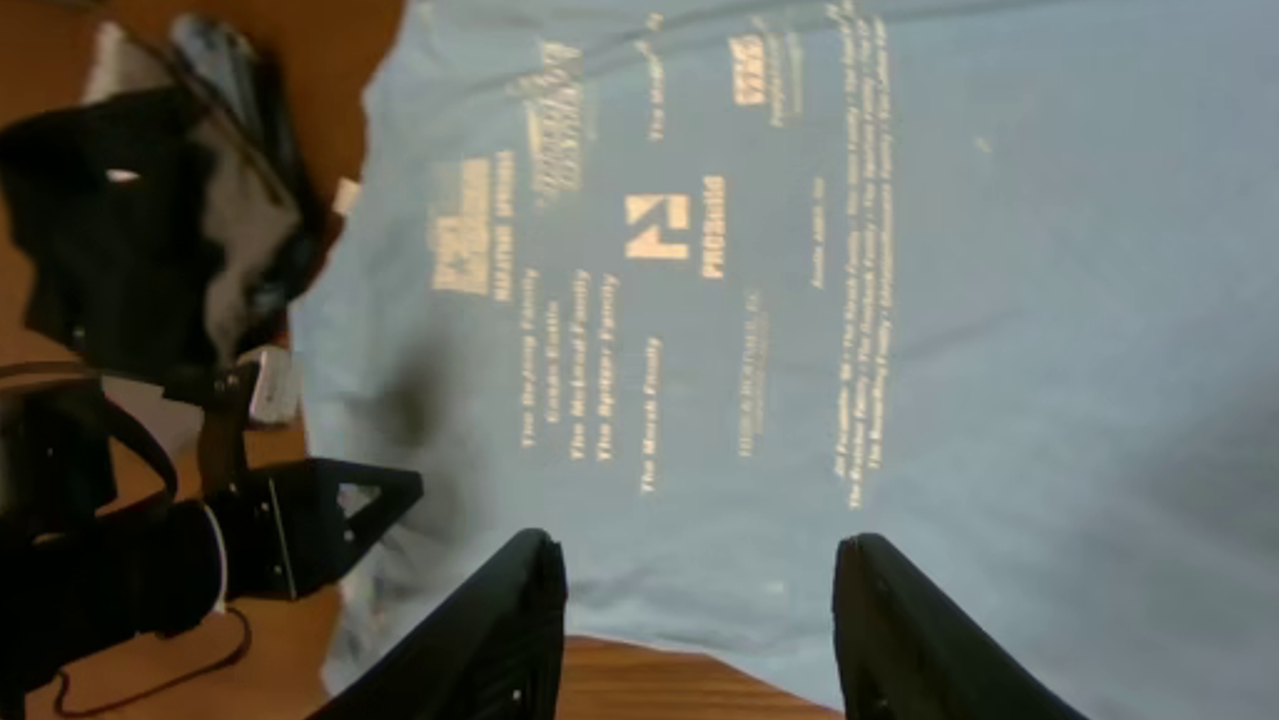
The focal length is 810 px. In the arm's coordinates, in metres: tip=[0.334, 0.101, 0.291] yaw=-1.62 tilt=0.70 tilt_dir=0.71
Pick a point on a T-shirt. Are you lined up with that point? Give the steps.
T-shirt: at (928, 217)
Spot straight below the gripper: (1042, 392)
Error right in the image ≈ -0.049 m
Error up in the image ≈ 0.080 m
Image right, in the arm's axes = (cos(yaw), sin(yaw)) = (cos(-1.62), sin(-1.62)) = (-0.049, -0.999)
Image up, in the arm's axes = (-sin(yaw), cos(yaw)) = (0.999, -0.049)
Move = error right · image right + error up · image up = -0.049 · (-0.049, -0.999) + 0.080 · (0.999, -0.049) = (0.082, 0.045) m
New position = tip + move = (0.334, 0.101) + (0.082, 0.045) = (0.416, 0.146) m
Length of the move = √(0.082² + 0.045²) = 0.094 m
Lined up (within 0.02 m)? 0.094 ≥ 0.02, so no
